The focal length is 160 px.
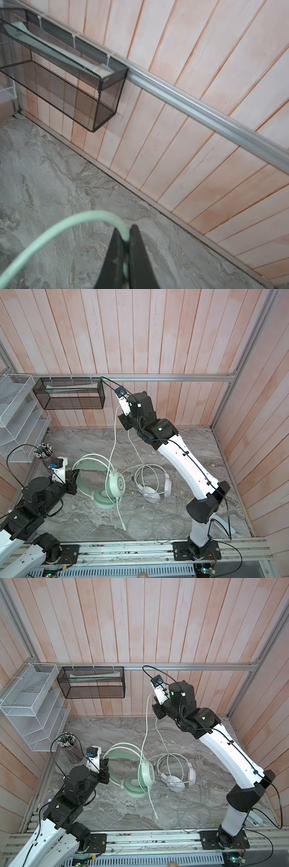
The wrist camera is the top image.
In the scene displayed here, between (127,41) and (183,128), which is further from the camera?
(183,128)

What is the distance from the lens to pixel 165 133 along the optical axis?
49.1 cm

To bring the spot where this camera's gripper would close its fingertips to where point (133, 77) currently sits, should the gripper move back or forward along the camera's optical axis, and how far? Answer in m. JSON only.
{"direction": "forward", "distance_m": 0.294}

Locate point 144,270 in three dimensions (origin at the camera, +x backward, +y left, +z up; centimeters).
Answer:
(-6.3, 0.0, -4.5)

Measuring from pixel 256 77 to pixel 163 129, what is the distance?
233 mm

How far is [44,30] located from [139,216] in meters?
0.60

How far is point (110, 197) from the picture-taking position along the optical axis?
560 mm

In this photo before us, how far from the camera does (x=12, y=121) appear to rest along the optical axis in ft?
1.95

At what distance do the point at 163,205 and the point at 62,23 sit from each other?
2.117 ft

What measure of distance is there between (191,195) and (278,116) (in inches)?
12.56

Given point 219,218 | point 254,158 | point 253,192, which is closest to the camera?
point 254,158

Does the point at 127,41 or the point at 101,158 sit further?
the point at 101,158

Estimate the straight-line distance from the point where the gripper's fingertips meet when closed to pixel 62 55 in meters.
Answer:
0.36

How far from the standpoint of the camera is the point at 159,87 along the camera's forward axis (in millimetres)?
380

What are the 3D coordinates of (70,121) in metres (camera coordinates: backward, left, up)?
(-0.610, 0.298, 0.085)

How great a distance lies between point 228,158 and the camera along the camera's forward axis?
0.46 metres

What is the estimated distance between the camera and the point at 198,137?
1.514ft

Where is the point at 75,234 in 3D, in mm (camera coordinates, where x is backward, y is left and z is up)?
(-449, 200, -243)

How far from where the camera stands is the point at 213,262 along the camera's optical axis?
0.57 metres

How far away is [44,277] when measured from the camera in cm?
36.8

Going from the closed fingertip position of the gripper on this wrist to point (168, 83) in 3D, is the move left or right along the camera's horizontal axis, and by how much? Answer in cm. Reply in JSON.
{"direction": "right", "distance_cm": 6.6}

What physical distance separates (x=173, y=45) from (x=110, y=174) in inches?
18.24

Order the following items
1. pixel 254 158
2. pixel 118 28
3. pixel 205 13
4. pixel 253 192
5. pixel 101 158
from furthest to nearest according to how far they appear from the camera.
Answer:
pixel 101 158 > pixel 253 192 > pixel 254 158 > pixel 118 28 > pixel 205 13

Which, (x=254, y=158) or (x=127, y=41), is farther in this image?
(x=254, y=158)

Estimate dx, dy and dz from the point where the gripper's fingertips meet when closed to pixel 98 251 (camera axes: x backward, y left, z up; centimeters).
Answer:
(-35.3, 11.9, -23.3)

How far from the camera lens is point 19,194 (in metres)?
0.45

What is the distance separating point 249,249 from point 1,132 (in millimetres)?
961
